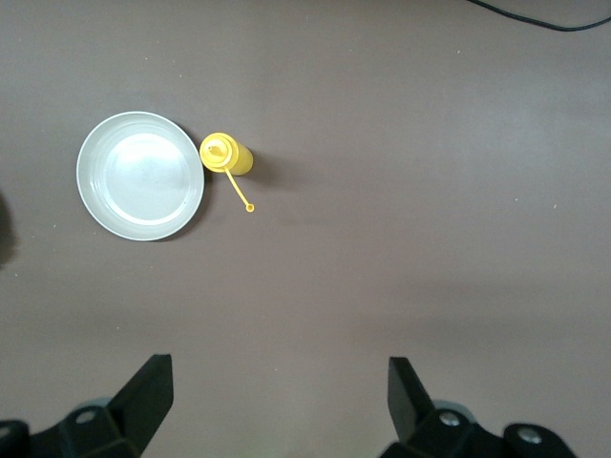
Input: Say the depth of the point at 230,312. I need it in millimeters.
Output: 622 millimeters
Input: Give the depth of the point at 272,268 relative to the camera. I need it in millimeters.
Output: 611 millimeters
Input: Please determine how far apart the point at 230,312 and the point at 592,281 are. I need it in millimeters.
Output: 607 millimeters
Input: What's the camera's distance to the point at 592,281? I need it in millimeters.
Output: 610 millimeters
